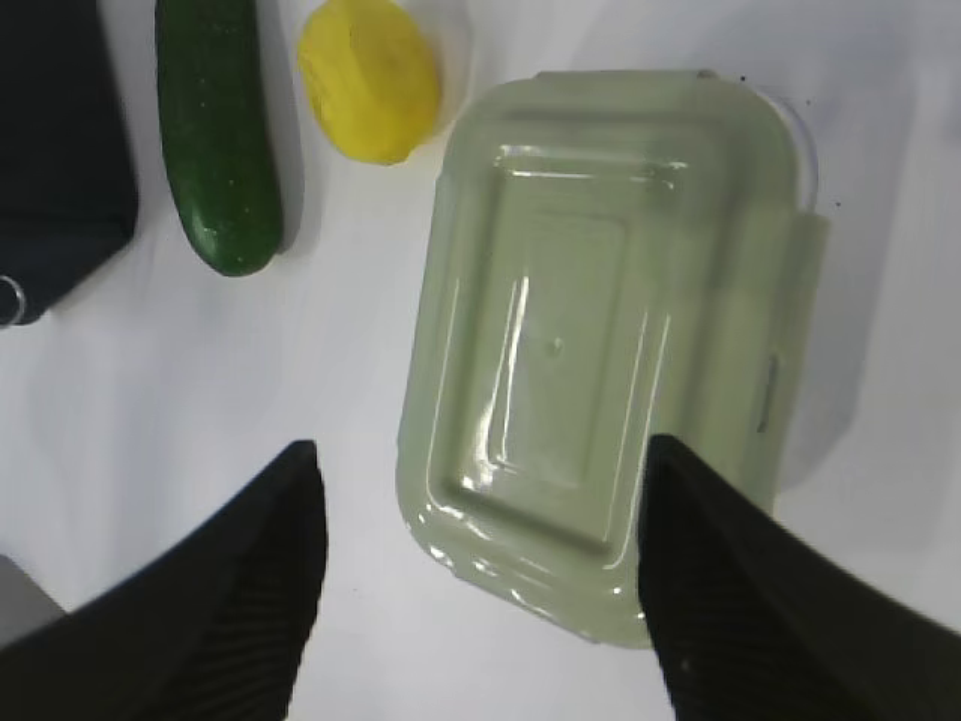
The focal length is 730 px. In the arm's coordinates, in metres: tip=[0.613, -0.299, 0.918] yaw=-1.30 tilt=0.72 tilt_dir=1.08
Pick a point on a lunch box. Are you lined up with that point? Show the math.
Lunch box: at (601, 353)
Where the gripper would land, going straight down: (697, 425)
Gap right in the picture ≈ -0.008 m
Gap up in the picture ≈ 0.023 m
Picture right, in the arm's axes = (cos(yaw), sin(yaw)) = (cos(-1.30), sin(-1.30)) = (0.267, -0.964)
Picture up, in the arm's axes = (-sin(yaw), cos(yaw)) = (0.964, 0.267)
Move = gap right × picture right + gap up × picture up = -0.008 × (0.267, -0.964) + 0.023 × (0.964, 0.267) = (0.020, 0.014) m
New position = tip + move = (0.613, -0.299) + (0.020, 0.014) = (0.633, -0.285) m
Distance to move = √(0.020² + 0.014²) = 0.024 m
Lined up (within 0.02 m)? 0.024 ≥ 0.02, so no
